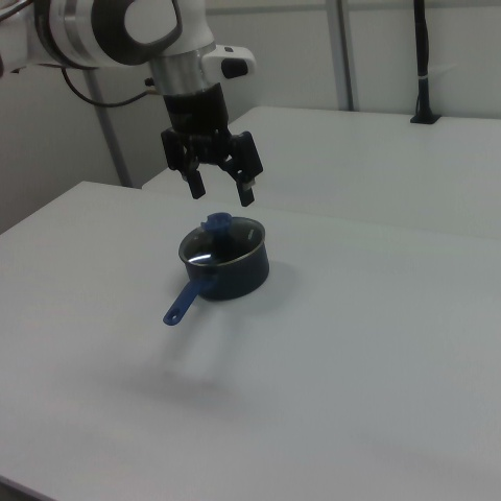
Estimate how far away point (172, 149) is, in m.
0.887
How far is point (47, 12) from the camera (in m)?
0.690
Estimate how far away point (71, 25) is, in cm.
67.2
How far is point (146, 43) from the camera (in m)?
0.686
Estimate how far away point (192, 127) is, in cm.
81.0
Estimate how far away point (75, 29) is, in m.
0.671
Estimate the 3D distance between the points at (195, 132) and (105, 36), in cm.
17.8
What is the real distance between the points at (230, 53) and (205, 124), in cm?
9.4
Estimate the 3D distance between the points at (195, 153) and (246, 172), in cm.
8.6
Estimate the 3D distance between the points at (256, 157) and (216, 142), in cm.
5.5
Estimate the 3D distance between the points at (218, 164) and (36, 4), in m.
0.277
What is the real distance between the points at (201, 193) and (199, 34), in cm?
24.3
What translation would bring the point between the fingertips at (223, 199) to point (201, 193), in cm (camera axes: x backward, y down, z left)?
-2.2, -1.1, 3.6
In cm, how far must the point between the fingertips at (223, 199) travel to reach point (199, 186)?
4.6
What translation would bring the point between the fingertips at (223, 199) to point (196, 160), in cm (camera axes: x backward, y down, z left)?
3.2, -5.2, 3.2
